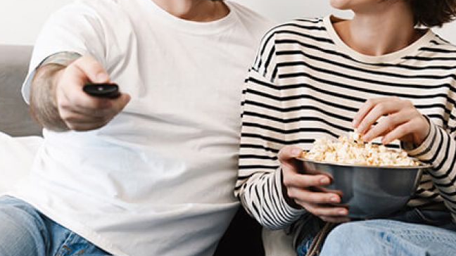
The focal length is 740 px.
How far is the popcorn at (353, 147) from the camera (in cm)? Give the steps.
Endpoints: (300, 157), (419, 163)
Physical size ≈ 21.3 cm
Size in the image = √((419 - 300)² + (163 - 157)²) = 119 px
Distance from the camera = focal length · physical size / size in the image = 740 · 21.3 / 119 = 132.5 cm
